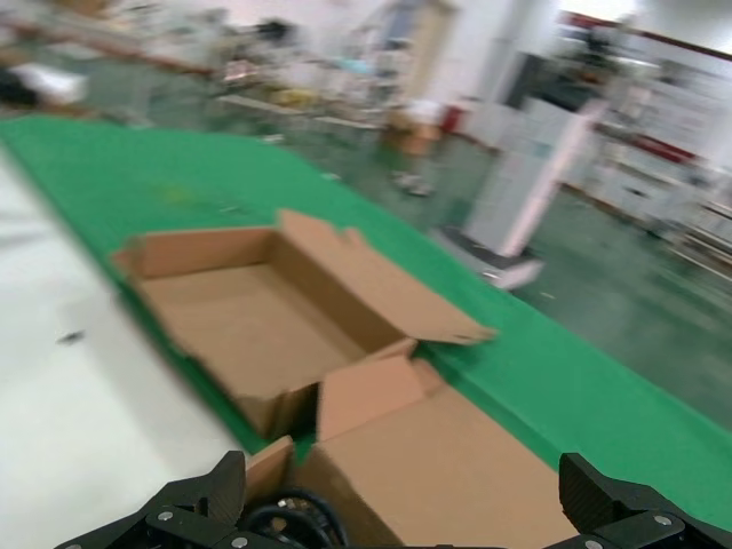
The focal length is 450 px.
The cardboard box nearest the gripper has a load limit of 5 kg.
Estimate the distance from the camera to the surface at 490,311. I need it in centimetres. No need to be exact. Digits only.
71

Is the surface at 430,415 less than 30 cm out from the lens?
Nope

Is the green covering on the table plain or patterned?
It looks plain, with no printed pattern.

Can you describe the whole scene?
Open cardboard boxes sit on a table with a green covering and a white area on the left, and black gripper jaws show at the bottom edge. Behind the table is a blurry, cluttered room with a shiny green floor, a tall pale machine and various equipment along the walls.

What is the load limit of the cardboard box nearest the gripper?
5 kg

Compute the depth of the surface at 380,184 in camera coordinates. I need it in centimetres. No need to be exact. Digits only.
397

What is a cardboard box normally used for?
It is normally used for packing, storing or shipping things.

